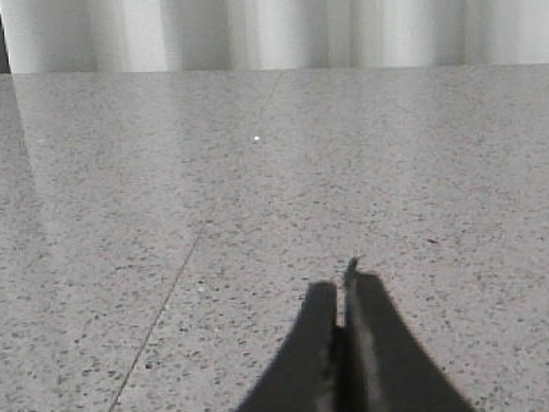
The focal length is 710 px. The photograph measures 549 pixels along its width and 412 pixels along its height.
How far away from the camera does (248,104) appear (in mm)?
594

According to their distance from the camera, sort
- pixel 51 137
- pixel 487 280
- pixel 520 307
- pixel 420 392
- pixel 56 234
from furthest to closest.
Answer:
pixel 51 137, pixel 56 234, pixel 487 280, pixel 520 307, pixel 420 392

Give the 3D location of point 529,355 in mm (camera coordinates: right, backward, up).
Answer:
(98, -275, -57)

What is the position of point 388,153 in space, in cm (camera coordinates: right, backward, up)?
(7.7, -47.4, 3.5)

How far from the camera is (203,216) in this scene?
40.5 cm

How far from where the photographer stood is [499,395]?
0.844 feet

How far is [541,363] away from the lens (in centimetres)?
27.0

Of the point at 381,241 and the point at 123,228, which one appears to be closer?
the point at 381,241

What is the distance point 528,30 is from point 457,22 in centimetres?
6.9

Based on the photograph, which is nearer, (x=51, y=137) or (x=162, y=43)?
(x=51, y=137)

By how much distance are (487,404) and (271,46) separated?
504 mm

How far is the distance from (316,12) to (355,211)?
343mm

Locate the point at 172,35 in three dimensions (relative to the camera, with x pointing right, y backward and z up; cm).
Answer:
(-10.1, -69.6, 16.8)

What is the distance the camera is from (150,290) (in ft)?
1.11

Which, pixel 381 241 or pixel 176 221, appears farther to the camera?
pixel 176 221

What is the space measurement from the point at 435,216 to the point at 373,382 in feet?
1.02

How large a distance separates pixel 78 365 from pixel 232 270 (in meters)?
0.09

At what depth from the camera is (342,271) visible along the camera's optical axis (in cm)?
34.0

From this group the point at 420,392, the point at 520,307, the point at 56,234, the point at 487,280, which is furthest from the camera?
the point at 56,234

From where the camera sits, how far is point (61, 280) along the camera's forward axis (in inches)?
13.94

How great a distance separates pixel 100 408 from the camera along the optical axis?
0.27m

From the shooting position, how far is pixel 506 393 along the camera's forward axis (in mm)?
258

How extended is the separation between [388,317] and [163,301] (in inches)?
9.48
